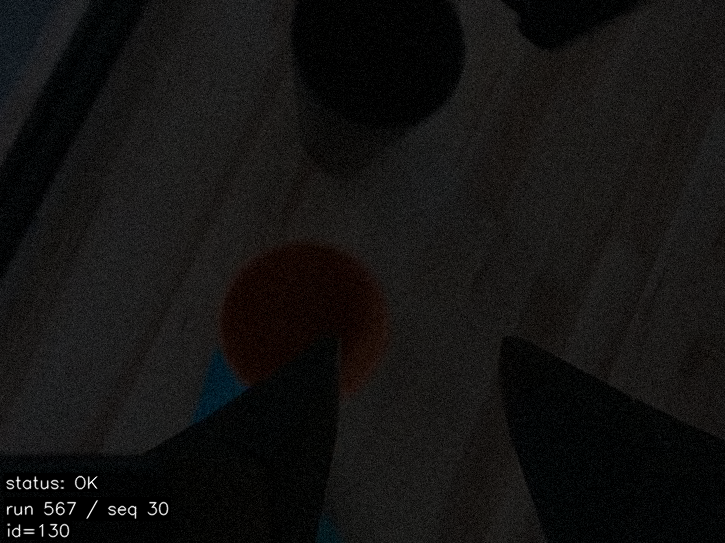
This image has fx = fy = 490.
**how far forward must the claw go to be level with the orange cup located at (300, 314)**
around 0.190 m

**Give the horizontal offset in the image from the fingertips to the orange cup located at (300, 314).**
left: 0.064 m

